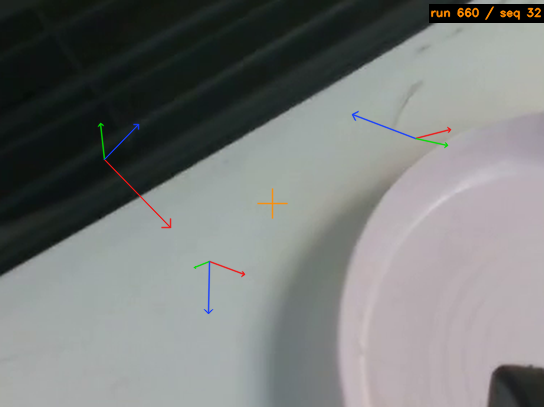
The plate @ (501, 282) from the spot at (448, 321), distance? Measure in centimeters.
~2.7 centimeters
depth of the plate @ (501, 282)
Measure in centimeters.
About 33.0 centimeters from the camera.
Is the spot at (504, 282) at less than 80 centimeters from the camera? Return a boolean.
true
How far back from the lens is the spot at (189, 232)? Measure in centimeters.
It's 32.6 centimeters away.
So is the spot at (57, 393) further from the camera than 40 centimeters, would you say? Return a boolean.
false
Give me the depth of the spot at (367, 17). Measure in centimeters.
The camera is 35.2 centimeters from the spot at (367, 17).
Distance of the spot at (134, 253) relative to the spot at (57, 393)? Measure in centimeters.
About 5.8 centimeters.
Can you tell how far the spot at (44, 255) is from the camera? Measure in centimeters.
Roughly 31.5 centimeters.
